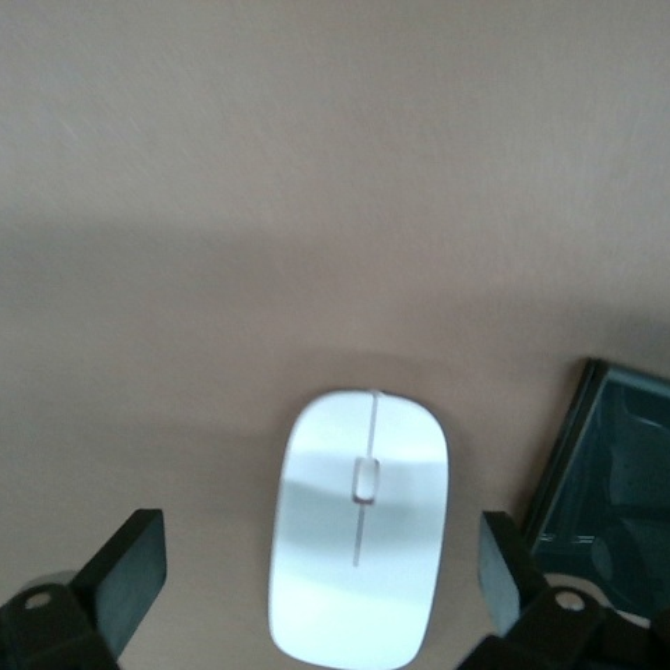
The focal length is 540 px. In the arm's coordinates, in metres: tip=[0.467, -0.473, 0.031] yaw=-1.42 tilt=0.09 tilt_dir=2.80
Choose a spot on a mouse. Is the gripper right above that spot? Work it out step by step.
Mouse: pixel (359, 524)
Spot straight below the gripper: (327, 517)
Gap right in the image ≈ 0.011 m
Gap up in the image ≈ -0.002 m
Image right, in the arm's axes = (cos(yaw), sin(yaw)) = (cos(-1.42), sin(-1.42)) = (0.150, -0.989)
Image up, in the arm's axes = (-sin(yaw), cos(yaw)) = (0.989, 0.150)
Move = gap right * image right + gap up * image up = 0.011 * (0.150, -0.989) + (-0.002) * (0.989, 0.150) = (0.000, -0.011) m
Goal = tip + move = (0.467, -0.473) + (0.000, -0.011) = (0.467, -0.484) m
Distance to move = sqrt(0.000^2 + (-0.011)^2) = 0.011 m
Lined up (within 0.02 m)? 0.011 < 0.02, so yes
